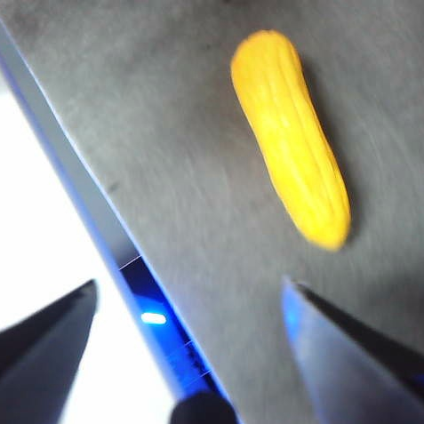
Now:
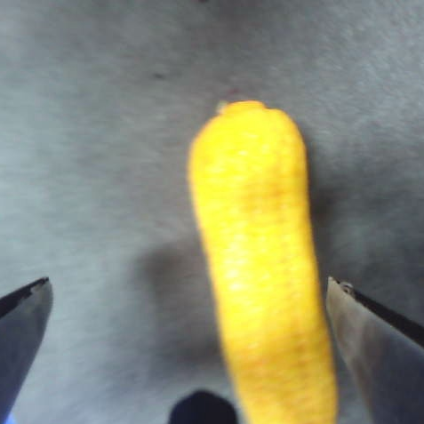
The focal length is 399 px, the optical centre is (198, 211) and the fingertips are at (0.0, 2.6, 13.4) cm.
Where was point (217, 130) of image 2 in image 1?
[242, 52]
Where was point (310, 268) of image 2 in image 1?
[315, 122]
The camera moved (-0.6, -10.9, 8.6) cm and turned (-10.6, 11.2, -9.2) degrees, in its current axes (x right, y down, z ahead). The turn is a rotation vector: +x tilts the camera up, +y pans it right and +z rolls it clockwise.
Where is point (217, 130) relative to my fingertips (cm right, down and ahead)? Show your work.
Same point in image 1: (242, 52)
Lens distortion: small
Corrected for the turn = (242, 52) rotated by (10.6, -11.2, 9.2) degrees = (198, -36)
Shift in y = -36 - 130 = -166 px
Pixels from centre = -36 - 211 = -247 px
Depth = (focal length × move down - pixels from centre × move ahead) / shift = (399 × (-10.9) - (-247) × 8.6) / (-166) = (-4349.1 - (-2124.2)) / (-166) = -2224.9 / (-166) = 13.4 cm
Right of the camera = (x - centre x) × depth / focal length = (217 - 198) × 13.4 / 399 = 0.6 cm
Down from the camera = (y - centre y) × depth / focal length = (130 - 211) × 13.4 / 399 = -2.7 cm
Offset = (right, down, depth) - fingertips = (0.6, -2.7, 13.4) - (0.0, 2.6, 13.4) = (0.6, -5.3, 0.0) cm
Would the fingertips close on that exact spot? no
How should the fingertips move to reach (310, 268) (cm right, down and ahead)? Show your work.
Same point in image 1: (315, 122)
Lens distortion: small
Corrected for the turn = (315, 122) rotated by (10.6, -11.2, 9.2) degrees = (257, 60)
Shift in y = 60 - 268 = -208 px
Pixels from centre = 60 - 211 = -151 px
Depth = (focal length × move down - pixels from centre × move ahead) / shift = (399 × (-10.9) - (-151) × 8.6) / (-208) = (-4349.1 - (-1298.6)) / (-208) = -3050.5 / (-208) = 14.7 cm
Right of the camera = (x - centre x) × depth / focal length = (310 - 198) × 14.7 / 399 = 4.1 cm
Down from the camera = (y - centre y) × depth / focal length = (268 - 211) × 14.7 / 399 = 2.1 cm
Offset = (right, down, depth) - fingertips = (4.1, 2.1, 14.7) - (0.0, 2.6, 13.4) = (4.1, -0.5, 1.3) cm
Would the fingertips close on that exact spot? maybe
